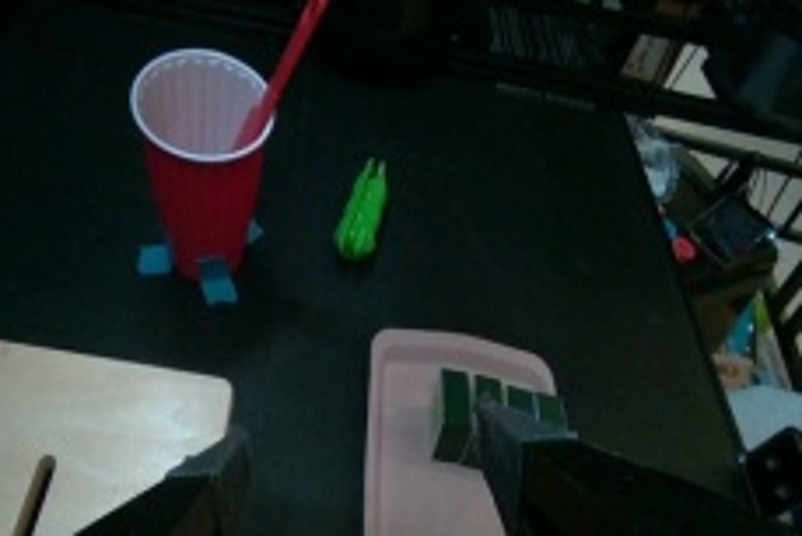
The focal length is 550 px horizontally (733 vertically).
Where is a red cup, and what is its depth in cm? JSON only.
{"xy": [190, 110], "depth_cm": 45.7}
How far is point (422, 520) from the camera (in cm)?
39.7
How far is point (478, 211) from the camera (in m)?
0.586
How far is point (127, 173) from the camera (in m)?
0.536
